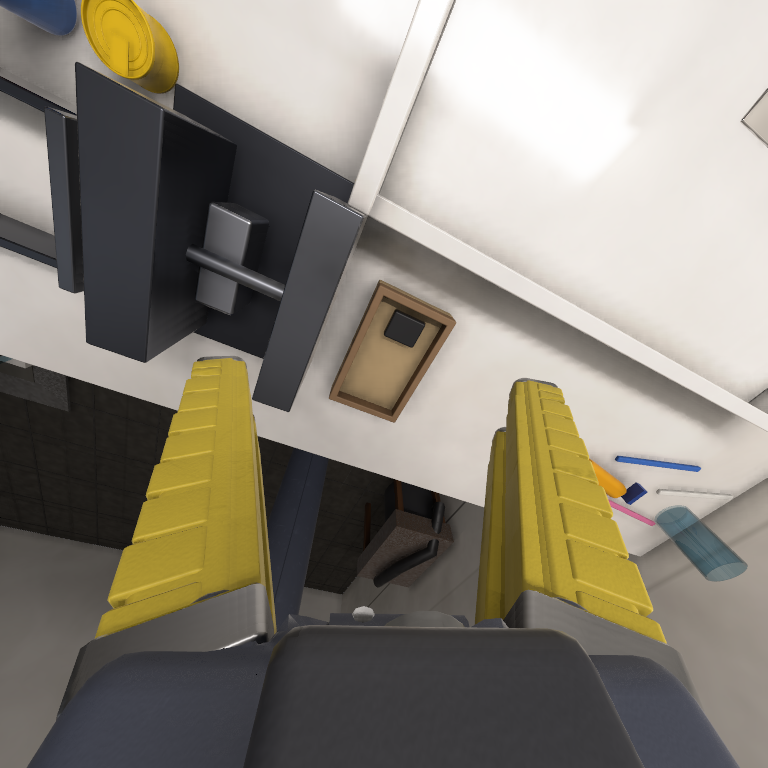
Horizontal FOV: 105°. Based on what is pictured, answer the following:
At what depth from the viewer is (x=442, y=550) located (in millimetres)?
1427

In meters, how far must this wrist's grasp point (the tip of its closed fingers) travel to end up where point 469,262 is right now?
0.219

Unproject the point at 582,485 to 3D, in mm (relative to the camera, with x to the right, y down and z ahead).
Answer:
(55, 28, 81)

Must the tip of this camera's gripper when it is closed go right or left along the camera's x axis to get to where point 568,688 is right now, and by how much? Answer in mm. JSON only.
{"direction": "right", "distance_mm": 18}

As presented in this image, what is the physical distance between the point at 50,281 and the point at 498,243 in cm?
56.7

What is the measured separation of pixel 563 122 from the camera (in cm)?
29.7

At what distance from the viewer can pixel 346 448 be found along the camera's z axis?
52.7cm

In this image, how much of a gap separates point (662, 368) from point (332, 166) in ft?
1.519

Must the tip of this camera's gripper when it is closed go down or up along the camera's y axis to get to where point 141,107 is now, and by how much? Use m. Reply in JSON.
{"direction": "up", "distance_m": 0.185}

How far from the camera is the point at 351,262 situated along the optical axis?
1.206ft

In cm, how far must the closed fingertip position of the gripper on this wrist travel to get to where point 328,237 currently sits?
15.1

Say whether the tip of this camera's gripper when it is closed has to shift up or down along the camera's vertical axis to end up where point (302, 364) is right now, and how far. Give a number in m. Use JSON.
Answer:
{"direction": "up", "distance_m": 0.029}

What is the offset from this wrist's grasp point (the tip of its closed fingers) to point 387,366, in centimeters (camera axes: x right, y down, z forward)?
(0.7, -3.6, 27.7)

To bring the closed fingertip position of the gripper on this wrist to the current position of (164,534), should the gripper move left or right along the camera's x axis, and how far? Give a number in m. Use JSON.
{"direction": "left", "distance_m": 0.043}

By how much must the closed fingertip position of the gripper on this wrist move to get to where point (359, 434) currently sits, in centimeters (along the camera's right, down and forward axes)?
(-4.1, 7.9, 36.4)

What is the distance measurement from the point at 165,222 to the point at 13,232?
24.8 centimetres

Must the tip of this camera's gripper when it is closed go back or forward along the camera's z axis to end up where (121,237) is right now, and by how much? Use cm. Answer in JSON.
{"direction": "forward", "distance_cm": 7.4}

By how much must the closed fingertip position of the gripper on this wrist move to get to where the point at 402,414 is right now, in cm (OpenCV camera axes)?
(3.3, 4.1, 34.4)

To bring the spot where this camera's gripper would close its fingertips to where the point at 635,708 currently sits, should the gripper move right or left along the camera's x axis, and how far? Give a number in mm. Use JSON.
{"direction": "right", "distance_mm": 37}

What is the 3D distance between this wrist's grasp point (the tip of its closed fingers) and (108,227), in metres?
0.250
